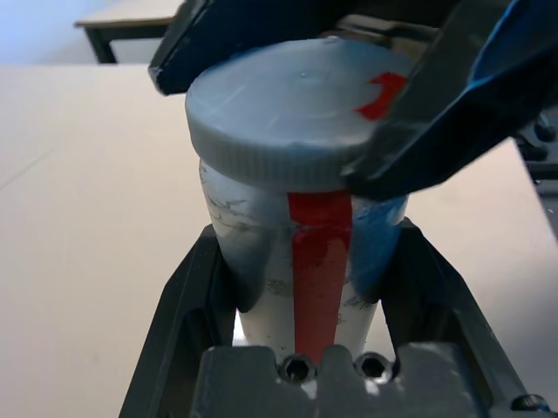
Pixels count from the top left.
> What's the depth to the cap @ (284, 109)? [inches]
It's about 2.6 in away.
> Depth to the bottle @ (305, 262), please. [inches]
That's 3.0 in.
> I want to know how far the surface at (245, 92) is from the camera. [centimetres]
That's 7.0 cm.
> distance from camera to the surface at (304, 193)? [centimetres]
About 6.4 cm from the camera.
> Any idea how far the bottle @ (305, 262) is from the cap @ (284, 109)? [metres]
I'd say 0.033 m.
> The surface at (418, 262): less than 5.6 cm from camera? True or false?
false
